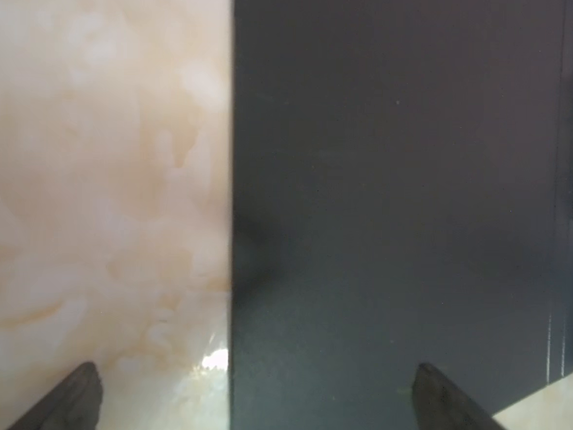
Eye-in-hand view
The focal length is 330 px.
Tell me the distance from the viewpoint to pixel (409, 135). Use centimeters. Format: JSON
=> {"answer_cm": 15}
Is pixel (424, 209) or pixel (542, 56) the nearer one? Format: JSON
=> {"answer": "pixel (424, 209)"}
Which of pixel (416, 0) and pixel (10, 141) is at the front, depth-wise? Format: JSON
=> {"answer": "pixel (10, 141)"}
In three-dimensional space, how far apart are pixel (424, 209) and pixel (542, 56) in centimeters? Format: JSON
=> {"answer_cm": 14}
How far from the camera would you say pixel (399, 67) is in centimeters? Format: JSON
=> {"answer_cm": 15}
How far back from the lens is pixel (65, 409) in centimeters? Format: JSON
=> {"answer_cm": 8}
